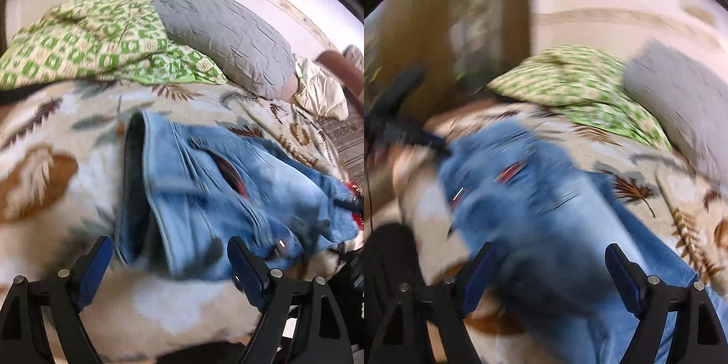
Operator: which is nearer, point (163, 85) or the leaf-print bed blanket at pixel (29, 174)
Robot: the leaf-print bed blanket at pixel (29, 174)
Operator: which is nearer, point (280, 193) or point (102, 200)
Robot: point (102, 200)
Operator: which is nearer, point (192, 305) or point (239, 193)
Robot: point (192, 305)
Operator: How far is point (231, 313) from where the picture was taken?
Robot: 15.5 centimetres
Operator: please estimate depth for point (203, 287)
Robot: 16.2 centimetres
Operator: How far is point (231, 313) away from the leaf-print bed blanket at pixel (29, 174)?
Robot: 31.0 centimetres
